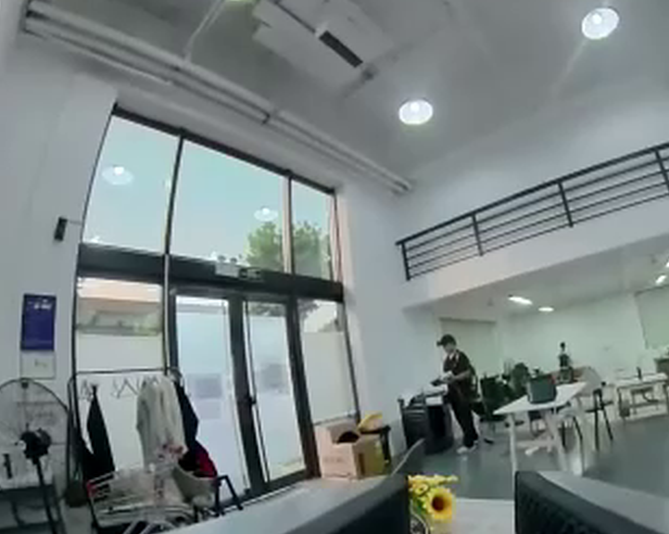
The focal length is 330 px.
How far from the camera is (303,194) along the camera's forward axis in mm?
5407

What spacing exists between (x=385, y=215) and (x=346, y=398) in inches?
128.93

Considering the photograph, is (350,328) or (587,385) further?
(350,328)

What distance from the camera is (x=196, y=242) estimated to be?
400.0 cm

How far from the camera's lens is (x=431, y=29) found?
3813 mm

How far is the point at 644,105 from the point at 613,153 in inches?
39.51

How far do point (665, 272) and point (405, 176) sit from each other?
532.6 cm

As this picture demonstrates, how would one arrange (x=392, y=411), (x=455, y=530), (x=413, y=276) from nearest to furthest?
(x=455, y=530) < (x=392, y=411) < (x=413, y=276)

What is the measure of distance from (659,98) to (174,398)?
23.236ft

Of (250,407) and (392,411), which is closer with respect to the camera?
(250,407)

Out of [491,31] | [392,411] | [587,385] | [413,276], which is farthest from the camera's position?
[413,276]

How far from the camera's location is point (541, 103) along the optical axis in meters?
4.45

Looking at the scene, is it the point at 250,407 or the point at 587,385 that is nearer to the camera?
the point at 587,385

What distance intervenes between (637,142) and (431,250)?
3757 mm

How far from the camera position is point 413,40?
4.01 m

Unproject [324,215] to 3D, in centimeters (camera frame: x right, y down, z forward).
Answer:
(-16.9, -83.1, 560.4)

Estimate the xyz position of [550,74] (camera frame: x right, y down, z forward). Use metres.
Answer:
(2.951, -3.087, 3.958)

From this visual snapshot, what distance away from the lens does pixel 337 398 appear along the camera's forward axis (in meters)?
4.55

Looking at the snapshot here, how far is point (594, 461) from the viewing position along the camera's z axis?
198.9 centimetres

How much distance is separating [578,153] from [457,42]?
2402mm

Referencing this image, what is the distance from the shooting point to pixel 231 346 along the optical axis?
386.0 centimetres

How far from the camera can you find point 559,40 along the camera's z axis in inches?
135.46

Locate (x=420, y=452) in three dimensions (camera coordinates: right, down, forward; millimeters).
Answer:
(396, 972, 1513)
